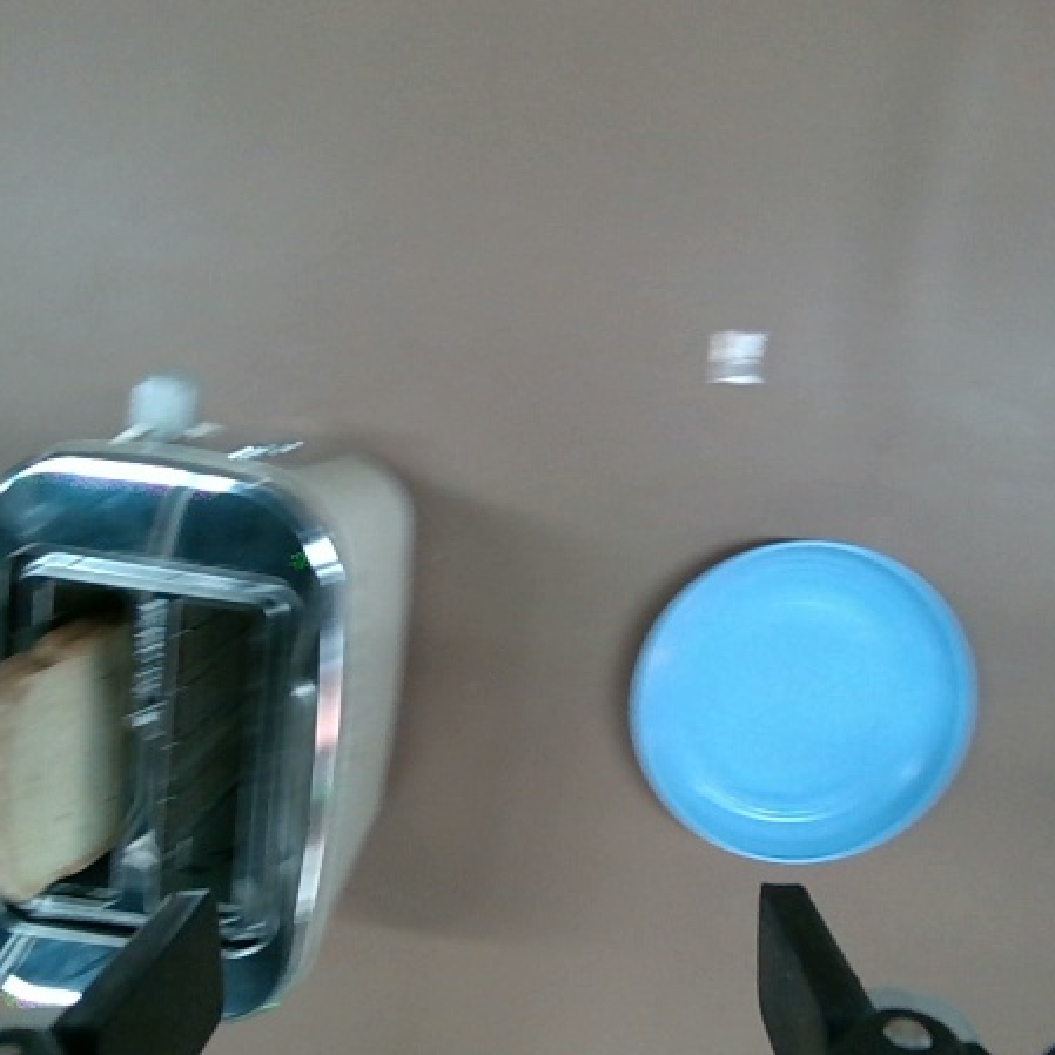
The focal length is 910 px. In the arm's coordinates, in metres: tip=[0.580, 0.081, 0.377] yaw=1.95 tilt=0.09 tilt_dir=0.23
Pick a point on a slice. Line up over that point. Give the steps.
Slice: at (41, 764)
Spot straight below the gripper: (543, 553)
Error right in the image ~ -0.190 m
Error up in the image ~ -0.044 m
Image right, in the arm's axes = (cos(yaw), sin(yaw)) = (cos(1.95), sin(1.95)) = (-0.370, 0.929)
Image up, in the arm's axes = (-sin(yaw), cos(yaw)) = (-0.929, -0.370)
Move = error right * image right + error up * image up = -0.190 * (-0.370, 0.929) + (-0.044) * (-0.929, -0.370) = (0.111, -0.160) m
Goal = tip + move = (0.580, 0.081) + (0.111, -0.160) = (0.691, -0.079) m
Length of the move = sqrt(0.111**2 + (-0.160)**2) = 0.195 m
Lined up to begin with (within 0.02 m)? 0.195 >= 0.02, so no
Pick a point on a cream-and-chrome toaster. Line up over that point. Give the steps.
Cream-and-chrome toaster: at (250, 560)
Spot straight below the gripper: (543, 553)
Error right in the image ~ -0.109 m
Error up in the image ~ 0.031 m
Image right, in the arm's axes = (cos(yaw), sin(yaw)) = (cos(1.95), sin(1.95)) = (-0.370, 0.929)
Image up, in the arm's axes = (-sin(yaw), cos(yaw)) = (-0.929, -0.370)
Move = error right * image right + error up * image up = -0.109 * (-0.370, 0.929) + 0.031 * (-0.929, -0.370) = (0.012, -0.113) m
Goal = tip + move = (0.580, 0.081) + (0.012, -0.113) = (0.592, -0.032) m
Length of the move = sqrt(0.012**2 + (-0.113)**2) = 0.114 m
Lined up to begin with (within 0.02 m)? 0.114 >= 0.02, so no
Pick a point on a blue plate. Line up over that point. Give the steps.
Blue plate: at (804, 701)
Spot straight below the gripper: (543, 553)
Error right in the image ~ 0.157 m
Error up in the image ~ -0.093 m
Image right, in the arm's axes = (cos(yaw), sin(yaw)) = (cos(1.95), sin(1.95)) = (-0.370, 0.929)
Image up, in the arm's axes = (-sin(yaw), cos(yaw)) = (-0.929, -0.370)
Move = error right * image right + error up * image up = 0.157 * (-0.370, 0.929) + (-0.093) * (-0.929, -0.370) = (0.028, 0.180) m
Goal = tip + move = (0.580, 0.081) + (0.028, 0.180) = (0.608, 0.261) m
Length of the move = sqrt(0.028**2 + 0.180**2) = 0.182 m
Lined up to begin with (within 0.02 m)? 0.182 >= 0.02, so no
